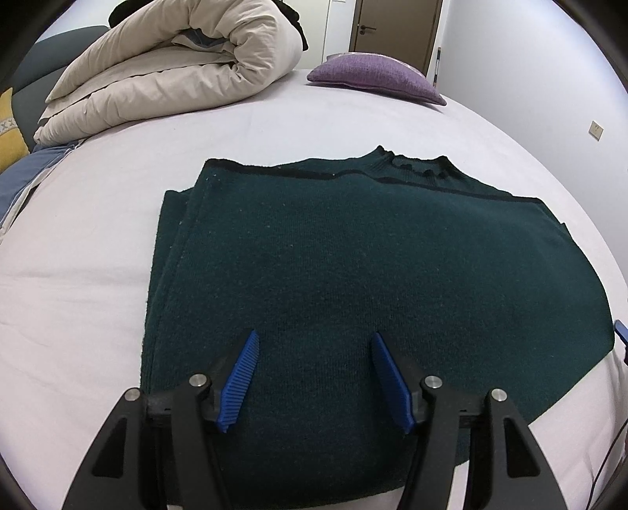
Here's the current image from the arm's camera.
Input: Find the depth of the spot at pixel (x=276, y=350). [millimeters] Just the number.
Output: 109
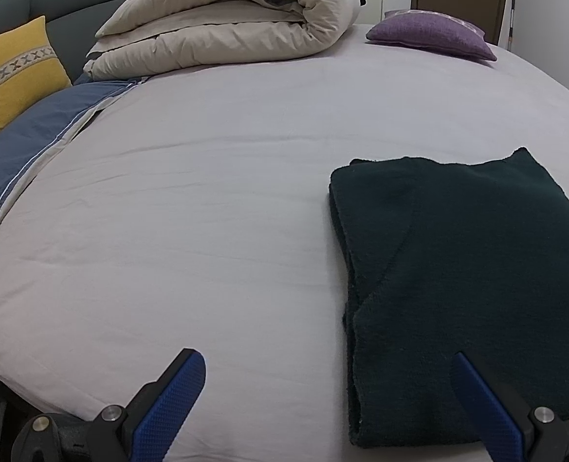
Input: Find the depth of the spot at pixel (x=238, y=166). [millimeters] Just the number.
Output: 339
